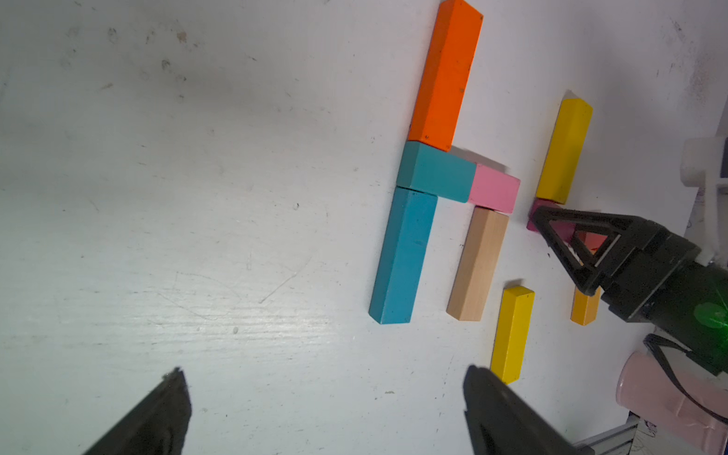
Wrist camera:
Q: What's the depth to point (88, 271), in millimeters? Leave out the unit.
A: 132
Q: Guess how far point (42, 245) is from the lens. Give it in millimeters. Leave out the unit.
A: 121
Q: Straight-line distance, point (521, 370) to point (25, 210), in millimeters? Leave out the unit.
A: 435
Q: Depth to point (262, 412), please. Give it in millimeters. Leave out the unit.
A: 201
